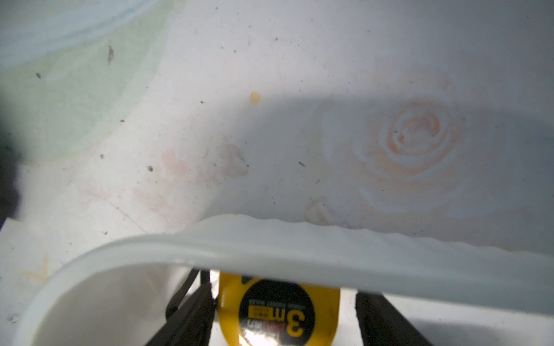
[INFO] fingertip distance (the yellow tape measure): 1 centimetre
